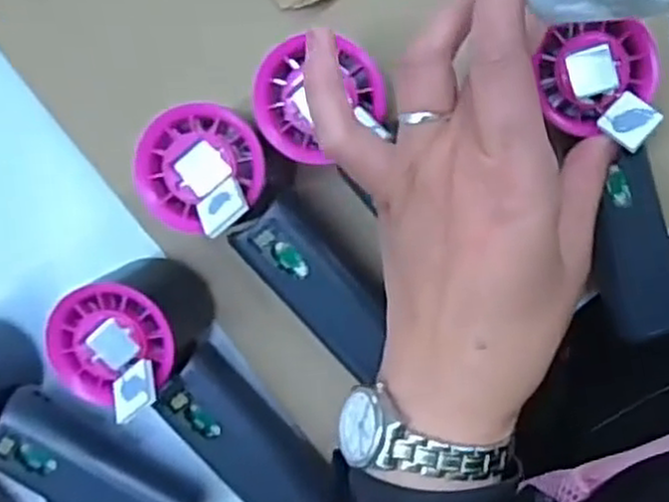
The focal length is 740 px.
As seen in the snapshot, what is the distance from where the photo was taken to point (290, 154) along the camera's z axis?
33.8cm

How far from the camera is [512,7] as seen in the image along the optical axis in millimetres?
239

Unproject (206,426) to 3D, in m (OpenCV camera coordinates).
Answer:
(-0.055, 0.080, 0.380)

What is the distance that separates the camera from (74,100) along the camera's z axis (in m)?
0.426

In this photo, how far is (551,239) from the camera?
0.251 metres

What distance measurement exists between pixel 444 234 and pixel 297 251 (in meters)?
0.109

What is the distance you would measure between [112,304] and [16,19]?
0.565 ft

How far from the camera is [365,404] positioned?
28.0cm

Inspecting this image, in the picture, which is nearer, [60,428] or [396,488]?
[396,488]

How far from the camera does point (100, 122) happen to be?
1.411 feet

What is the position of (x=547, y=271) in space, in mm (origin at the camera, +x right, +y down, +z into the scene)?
(75, 7, 252)

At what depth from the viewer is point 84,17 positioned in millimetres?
446

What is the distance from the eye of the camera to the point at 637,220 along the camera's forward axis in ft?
1.055

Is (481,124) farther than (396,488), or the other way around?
(396,488)

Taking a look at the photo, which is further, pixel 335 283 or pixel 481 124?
pixel 335 283

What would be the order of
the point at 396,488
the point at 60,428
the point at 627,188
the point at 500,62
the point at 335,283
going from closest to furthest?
the point at 500,62 < the point at 396,488 < the point at 627,188 < the point at 335,283 < the point at 60,428

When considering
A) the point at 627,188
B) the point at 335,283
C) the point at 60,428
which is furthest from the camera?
the point at 60,428

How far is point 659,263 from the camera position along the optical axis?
324mm

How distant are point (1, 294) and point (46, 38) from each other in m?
0.137

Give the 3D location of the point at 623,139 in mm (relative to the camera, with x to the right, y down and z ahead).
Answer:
(120, -46, 290)

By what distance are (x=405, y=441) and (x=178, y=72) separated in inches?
11.71

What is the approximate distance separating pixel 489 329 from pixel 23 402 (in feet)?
0.801

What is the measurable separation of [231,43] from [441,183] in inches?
11.16
